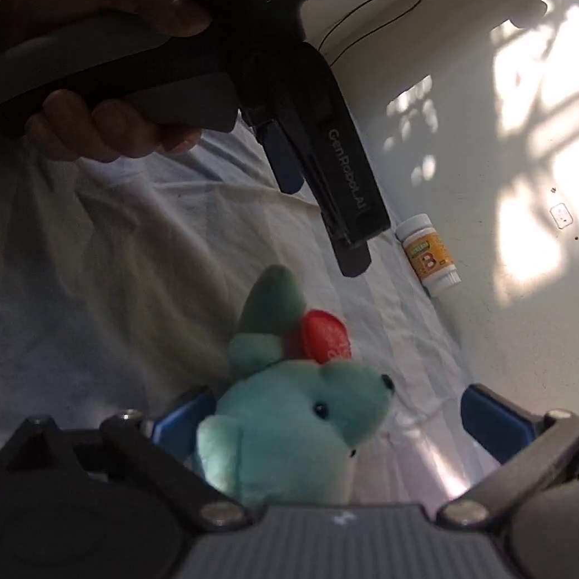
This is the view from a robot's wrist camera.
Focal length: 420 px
For my lab report, what is the width of the orange label seen at (427, 254)? -> 2.1 inches wide.
